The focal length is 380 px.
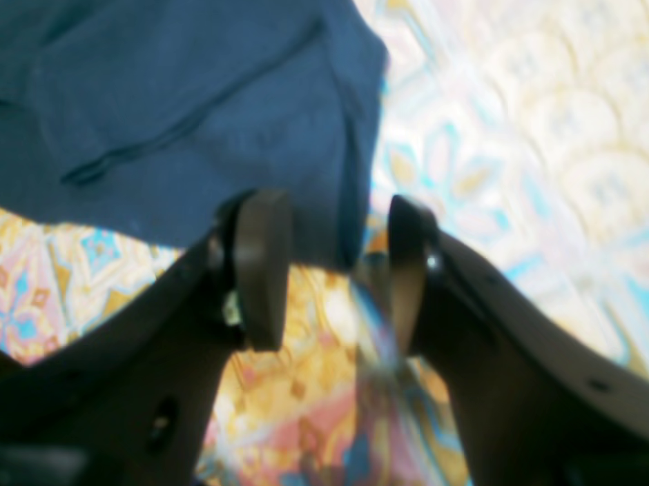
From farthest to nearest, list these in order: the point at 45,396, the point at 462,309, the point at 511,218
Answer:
the point at 511,218 → the point at 462,309 → the point at 45,396

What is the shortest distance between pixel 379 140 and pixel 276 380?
120mm

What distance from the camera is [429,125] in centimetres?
16.2

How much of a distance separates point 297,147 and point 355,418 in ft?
0.393

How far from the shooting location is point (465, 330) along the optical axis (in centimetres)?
7.7

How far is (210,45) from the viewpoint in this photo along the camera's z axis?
0.188m

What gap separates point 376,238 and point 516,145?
6.7 centimetres

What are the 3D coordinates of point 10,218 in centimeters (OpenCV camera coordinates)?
(-22.1, -1.8, 26.9)

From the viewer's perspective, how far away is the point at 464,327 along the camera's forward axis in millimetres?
77

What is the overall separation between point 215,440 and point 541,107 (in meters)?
0.208

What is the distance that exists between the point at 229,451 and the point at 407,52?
20.4cm

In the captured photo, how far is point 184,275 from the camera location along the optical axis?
84 millimetres

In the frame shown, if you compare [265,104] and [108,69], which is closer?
[265,104]

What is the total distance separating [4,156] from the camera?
24.7cm

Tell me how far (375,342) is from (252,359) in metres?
0.062

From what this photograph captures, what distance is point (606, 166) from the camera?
0.444 ft

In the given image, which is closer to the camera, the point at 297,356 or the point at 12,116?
the point at 297,356

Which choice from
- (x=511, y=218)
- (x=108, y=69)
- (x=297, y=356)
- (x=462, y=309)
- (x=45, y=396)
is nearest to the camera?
(x=45, y=396)

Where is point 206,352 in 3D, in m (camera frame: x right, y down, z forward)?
(-0.026, 0.025, 0.086)

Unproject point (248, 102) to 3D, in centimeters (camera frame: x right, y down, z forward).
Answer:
(-3.5, -6.6, 17.8)

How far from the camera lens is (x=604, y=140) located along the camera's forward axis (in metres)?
0.136

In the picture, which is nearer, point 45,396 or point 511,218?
point 45,396

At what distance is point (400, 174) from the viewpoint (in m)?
0.165
